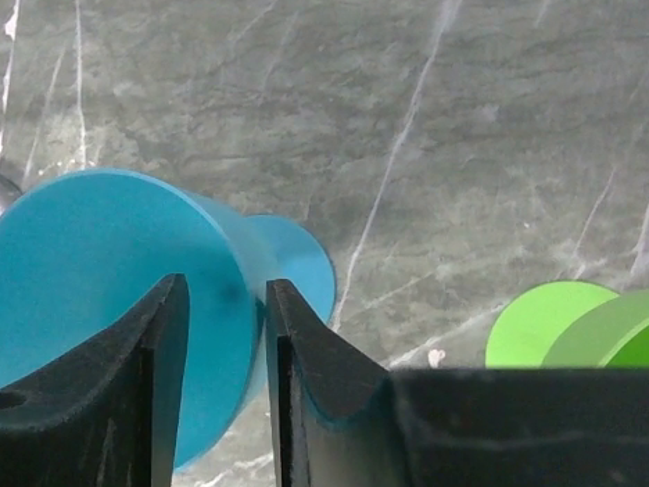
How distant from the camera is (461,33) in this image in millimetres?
302

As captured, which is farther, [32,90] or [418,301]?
[32,90]

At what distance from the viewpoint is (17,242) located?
0.158 meters

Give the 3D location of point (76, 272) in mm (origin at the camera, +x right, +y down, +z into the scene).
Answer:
(-72, 9, 168)

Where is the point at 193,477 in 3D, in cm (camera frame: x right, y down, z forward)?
(-6.9, 12.3, 31.4)

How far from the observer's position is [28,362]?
16.0 cm

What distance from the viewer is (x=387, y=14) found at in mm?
307

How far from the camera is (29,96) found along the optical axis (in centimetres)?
33.4

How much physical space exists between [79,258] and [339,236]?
6.31 inches

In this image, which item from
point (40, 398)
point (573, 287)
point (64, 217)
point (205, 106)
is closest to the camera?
point (40, 398)

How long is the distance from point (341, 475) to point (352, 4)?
297 millimetres

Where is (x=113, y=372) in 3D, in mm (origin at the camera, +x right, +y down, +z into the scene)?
(-30, 18, 82)

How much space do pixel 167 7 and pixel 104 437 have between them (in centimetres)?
31.0

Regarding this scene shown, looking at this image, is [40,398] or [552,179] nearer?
[40,398]

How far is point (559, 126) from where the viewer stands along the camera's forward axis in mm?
295

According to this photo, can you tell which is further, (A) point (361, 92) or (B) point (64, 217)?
(A) point (361, 92)

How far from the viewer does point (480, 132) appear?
0.984 ft

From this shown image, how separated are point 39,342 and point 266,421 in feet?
0.556

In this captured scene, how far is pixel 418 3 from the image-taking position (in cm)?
30.6

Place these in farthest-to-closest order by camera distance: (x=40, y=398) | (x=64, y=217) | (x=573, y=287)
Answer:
(x=573, y=287)
(x=64, y=217)
(x=40, y=398)

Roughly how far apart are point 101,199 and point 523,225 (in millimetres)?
206

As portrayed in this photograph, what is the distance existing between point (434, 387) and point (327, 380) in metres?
0.048

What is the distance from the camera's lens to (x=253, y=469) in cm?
31.0
